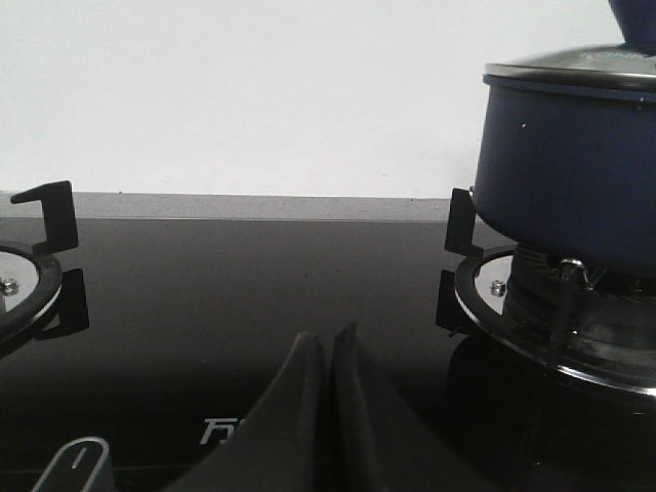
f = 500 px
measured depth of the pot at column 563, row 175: 0.247 meters.
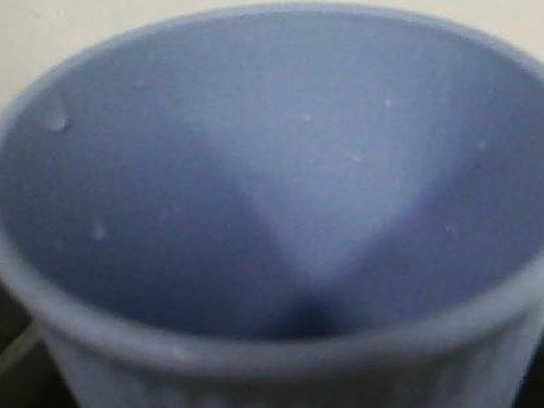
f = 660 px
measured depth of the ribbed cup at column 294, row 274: 0.147 meters.
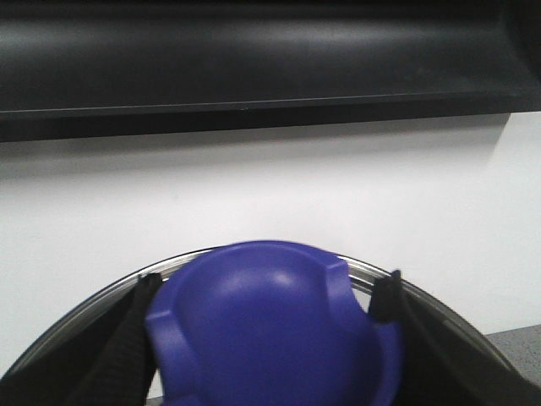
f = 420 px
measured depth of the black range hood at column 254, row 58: 0.344 meters.
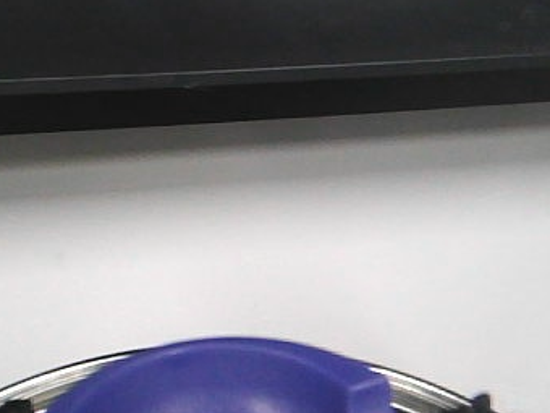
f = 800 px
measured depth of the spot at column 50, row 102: 0.311 meters.
